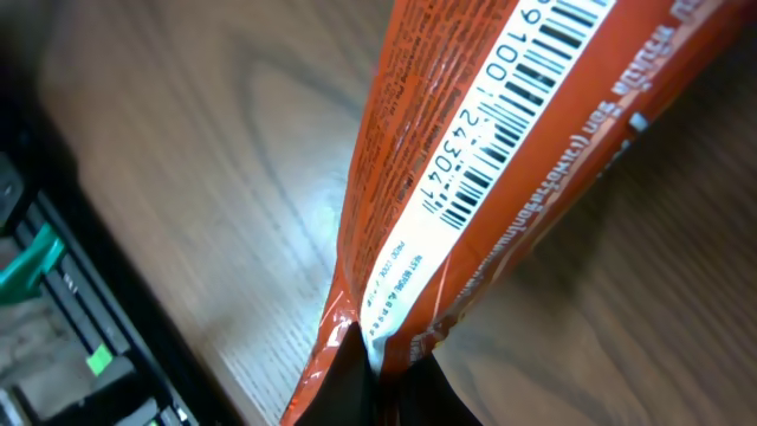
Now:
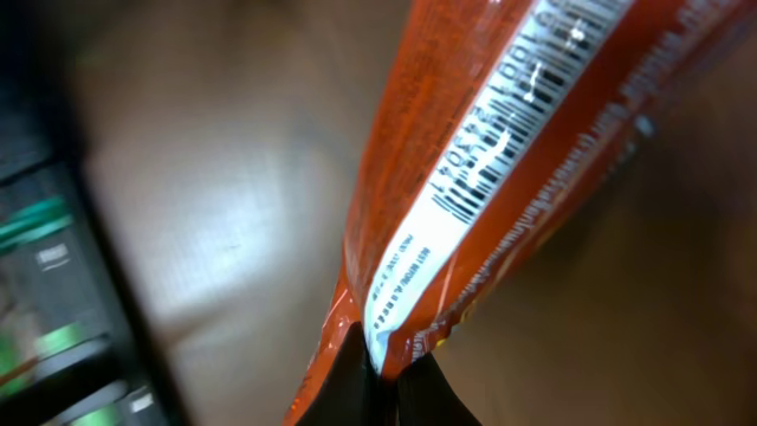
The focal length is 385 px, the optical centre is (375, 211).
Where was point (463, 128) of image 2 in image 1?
moved
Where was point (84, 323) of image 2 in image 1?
[113, 339]
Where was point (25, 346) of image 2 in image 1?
[77, 370]
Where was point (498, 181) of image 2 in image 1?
moved
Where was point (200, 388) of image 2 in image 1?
[240, 388]
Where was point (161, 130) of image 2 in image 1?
[124, 120]
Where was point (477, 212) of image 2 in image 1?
moved
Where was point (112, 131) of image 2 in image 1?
[89, 139]
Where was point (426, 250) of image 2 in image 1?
moved
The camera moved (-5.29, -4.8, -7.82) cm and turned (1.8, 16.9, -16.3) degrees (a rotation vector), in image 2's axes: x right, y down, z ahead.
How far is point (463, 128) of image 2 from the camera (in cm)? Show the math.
Same point in image 1: it moved, so can't triangulate
Estimated depth ≈ 5.8 cm
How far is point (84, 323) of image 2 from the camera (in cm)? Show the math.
Same point in image 1: (113, 339)
Lens distortion: small
Without the rotation = (113, 339) rotated by (-1.8, -16.9, 16.3) degrees = (-148, 272)
Parallax in x = -148 - 84 = -232 px
Pixels from centre = -148 - 375 = -523 px
Depth = (focal length * move right - pixels from centre * move ahead) / parallax = (385 * (-5.29) - (-523) * (-7.82)) / (-232) = (-2036.65 - 4089.86) / (-232) = -6126.51 / (-232) = 26.4 cm
